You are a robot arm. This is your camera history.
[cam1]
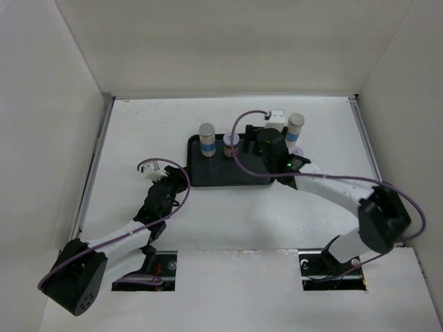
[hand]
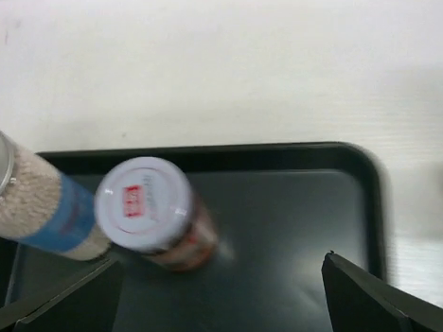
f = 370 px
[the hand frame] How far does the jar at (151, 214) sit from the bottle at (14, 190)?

0.078 metres

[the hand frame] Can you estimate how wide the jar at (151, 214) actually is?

0.057 metres

